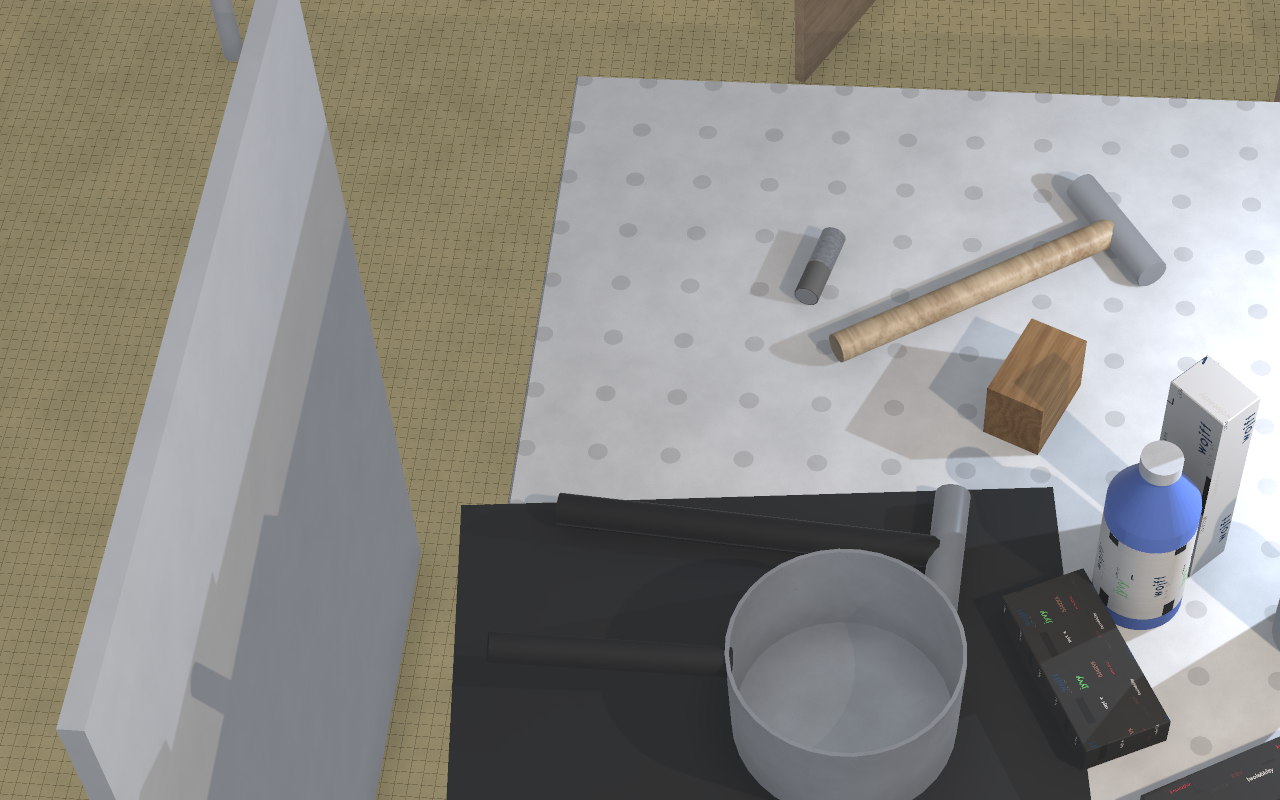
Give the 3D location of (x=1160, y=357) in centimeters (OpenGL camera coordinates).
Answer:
(41.9, 3.4, -202.5)

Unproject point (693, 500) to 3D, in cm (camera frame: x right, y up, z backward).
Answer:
(4.2, -7.8, -196.3)

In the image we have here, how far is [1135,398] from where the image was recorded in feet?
6.567

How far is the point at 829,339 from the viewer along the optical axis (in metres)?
2.038

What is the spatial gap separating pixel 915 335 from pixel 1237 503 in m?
0.293

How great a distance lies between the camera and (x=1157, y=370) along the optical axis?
2017 mm

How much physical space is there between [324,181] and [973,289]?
2.146 ft

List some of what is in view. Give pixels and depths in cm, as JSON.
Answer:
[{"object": "battery", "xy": [820, 266], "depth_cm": 207.4}, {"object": "pot", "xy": [814, 675], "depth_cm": 185.8}]

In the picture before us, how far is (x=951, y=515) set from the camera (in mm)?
1910

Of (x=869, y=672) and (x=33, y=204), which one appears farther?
(x=33, y=204)

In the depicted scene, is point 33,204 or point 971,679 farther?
point 33,204

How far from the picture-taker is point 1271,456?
1961mm

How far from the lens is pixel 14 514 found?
2990 millimetres

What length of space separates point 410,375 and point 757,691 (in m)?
1.309

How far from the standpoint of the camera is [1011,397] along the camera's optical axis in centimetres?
193.7

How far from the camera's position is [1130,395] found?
6.574 ft

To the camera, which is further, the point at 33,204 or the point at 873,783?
the point at 33,204

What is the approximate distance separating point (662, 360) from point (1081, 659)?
17.16 inches
